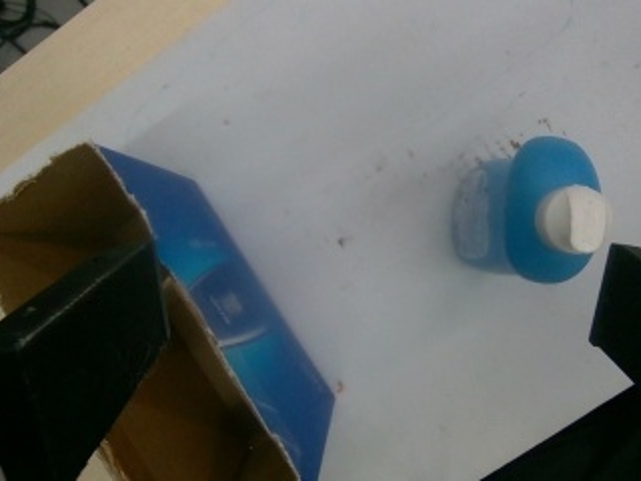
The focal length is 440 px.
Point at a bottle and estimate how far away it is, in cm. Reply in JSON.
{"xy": [533, 211], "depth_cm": 22.5}
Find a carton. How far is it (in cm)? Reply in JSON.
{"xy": [223, 419], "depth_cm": 39.7}
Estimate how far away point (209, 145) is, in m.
0.409
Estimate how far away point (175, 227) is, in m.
0.293
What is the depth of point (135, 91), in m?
0.412
